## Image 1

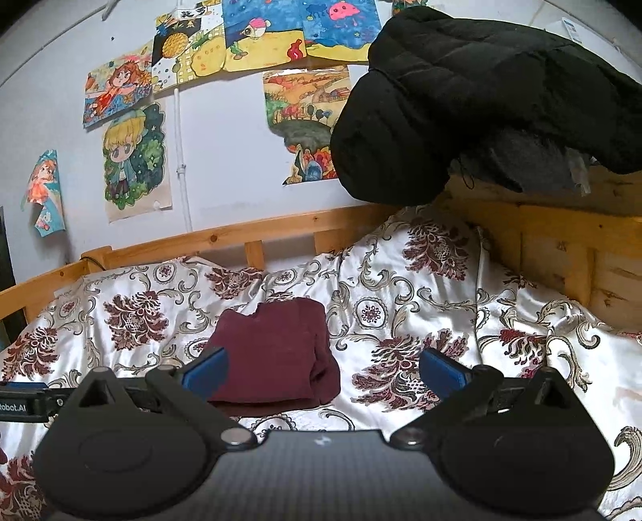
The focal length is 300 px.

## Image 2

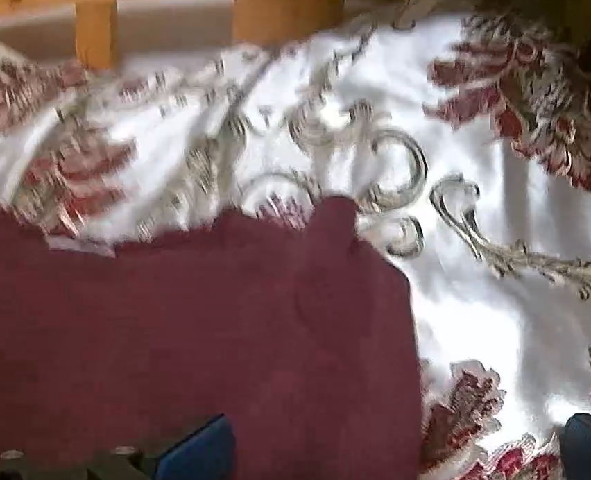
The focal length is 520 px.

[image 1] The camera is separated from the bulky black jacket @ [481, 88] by 305 mm.
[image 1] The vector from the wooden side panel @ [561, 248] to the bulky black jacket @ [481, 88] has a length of 287 mm.
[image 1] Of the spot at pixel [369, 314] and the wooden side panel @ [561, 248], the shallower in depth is the wooden side panel @ [561, 248].
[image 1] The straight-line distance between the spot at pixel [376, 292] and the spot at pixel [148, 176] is 776 mm.
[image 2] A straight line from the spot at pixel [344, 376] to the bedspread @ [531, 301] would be 88 mm long.
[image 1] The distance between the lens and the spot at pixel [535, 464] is 39 mm.
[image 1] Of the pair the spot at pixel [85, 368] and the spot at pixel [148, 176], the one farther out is the spot at pixel [148, 176].
